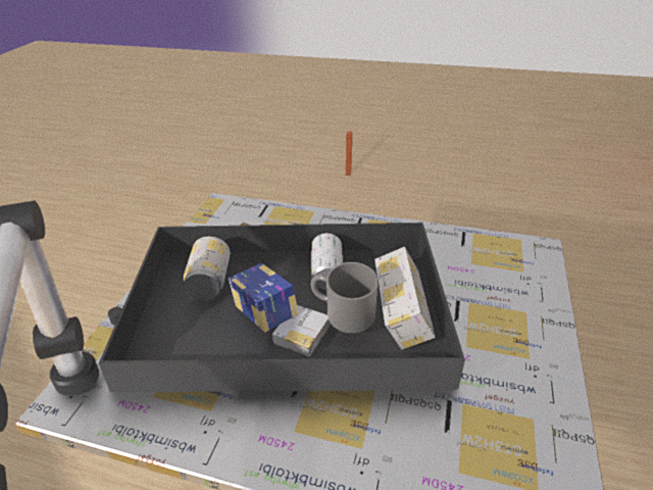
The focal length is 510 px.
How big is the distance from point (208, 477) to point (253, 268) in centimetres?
40.1

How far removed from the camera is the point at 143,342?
0.96 meters

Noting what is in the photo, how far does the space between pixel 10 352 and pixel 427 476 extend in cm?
194.7

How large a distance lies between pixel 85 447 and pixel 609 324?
82.44 inches

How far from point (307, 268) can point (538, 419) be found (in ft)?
1.76

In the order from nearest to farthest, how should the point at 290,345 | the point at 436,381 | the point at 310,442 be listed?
the point at 310,442 → the point at 436,381 → the point at 290,345

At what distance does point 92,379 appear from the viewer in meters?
0.88

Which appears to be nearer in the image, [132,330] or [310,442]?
[310,442]

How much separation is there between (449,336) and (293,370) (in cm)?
28.5

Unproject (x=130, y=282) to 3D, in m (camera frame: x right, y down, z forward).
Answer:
(-0.941, 0.179, 2.413)

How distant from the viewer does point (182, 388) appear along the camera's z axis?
0.87 meters

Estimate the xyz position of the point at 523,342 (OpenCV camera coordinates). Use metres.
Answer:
(0.367, 0.182, 0.969)

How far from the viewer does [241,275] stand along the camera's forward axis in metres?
1.01

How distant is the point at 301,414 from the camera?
0.84 meters

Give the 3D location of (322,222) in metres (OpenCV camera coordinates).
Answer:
(-0.010, -0.058, 1.297)

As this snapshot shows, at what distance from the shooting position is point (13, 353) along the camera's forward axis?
6.730 ft

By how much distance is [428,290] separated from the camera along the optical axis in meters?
1.08

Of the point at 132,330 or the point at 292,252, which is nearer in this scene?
the point at 132,330

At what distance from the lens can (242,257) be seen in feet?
3.85

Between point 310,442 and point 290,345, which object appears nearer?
point 310,442

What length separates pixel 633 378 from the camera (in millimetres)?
1964

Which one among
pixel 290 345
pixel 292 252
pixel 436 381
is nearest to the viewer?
pixel 436 381

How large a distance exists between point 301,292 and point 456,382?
366 millimetres
